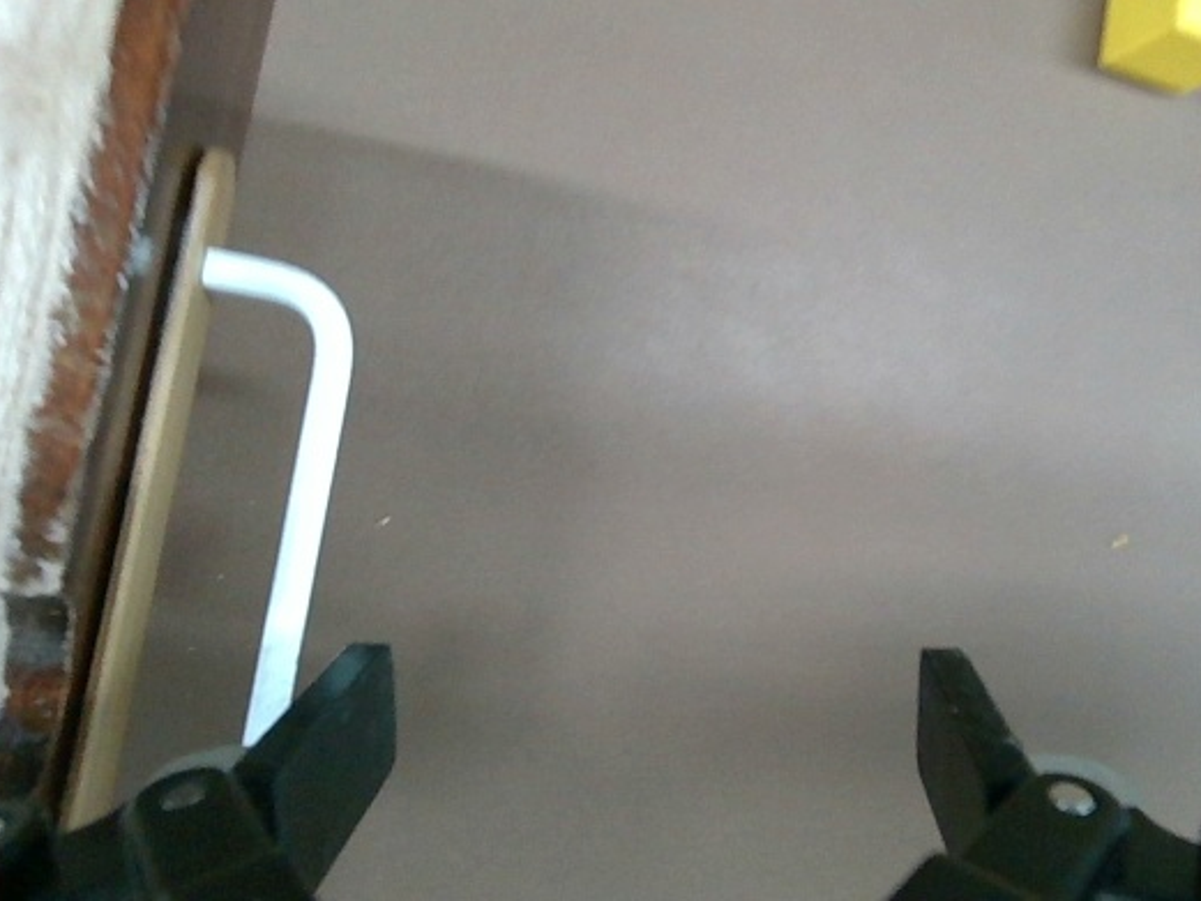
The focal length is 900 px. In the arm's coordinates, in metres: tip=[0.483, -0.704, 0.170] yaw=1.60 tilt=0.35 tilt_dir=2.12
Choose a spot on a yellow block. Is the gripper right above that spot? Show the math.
Yellow block: pixel (1195, 1)
Spot straight below the gripper: (545, 565)
Error right in the picture ≈ 0.273 m
Error up in the picture ≈ 0.229 m
Picture right, in the arm's axes = (cos(yaw), sin(yaw)) = (cos(1.60), sin(1.60)) = (-0.029, 1.000)
Picture up, in the arm's axes = (-sin(yaw), cos(yaw)) = (-1.000, -0.029)
Move = error right × picture right + error up × picture up = 0.273 × (-0.029, 1.000) + 0.229 × (-1.000, -0.029) = (-0.237, 0.266) m
Target = tip + move = (0.483, -0.704) + (-0.237, 0.266) = (0.246, -0.438) m
Distance to move = √((-0.237)² + 0.266²) = 0.356 m
Lined up (within 0.02 m)? 0.356 ≥ 0.02, so no
